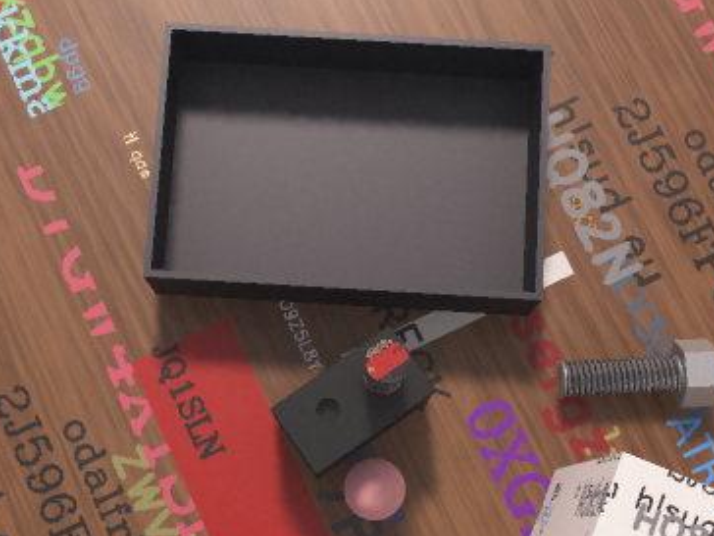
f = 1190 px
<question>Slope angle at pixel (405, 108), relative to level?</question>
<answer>0°</answer>
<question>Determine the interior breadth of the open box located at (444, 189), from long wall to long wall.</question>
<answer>0.13 meters</answer>
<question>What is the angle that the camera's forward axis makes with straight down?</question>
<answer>12°</answer>
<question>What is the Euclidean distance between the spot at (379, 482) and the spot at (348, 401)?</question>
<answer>0.05 meters</answer>
